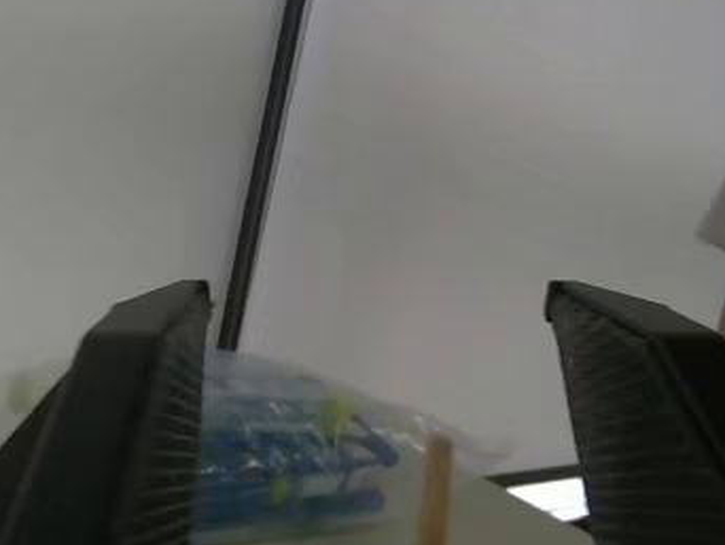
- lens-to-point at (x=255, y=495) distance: 56 cm
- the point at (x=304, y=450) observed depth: 60 cm
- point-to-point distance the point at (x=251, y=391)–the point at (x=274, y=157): 40 cm
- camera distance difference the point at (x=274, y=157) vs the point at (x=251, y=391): 33 cm
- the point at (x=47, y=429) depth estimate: 7 cm
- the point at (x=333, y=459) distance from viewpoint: 61 cm
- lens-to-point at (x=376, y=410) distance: 69 cm
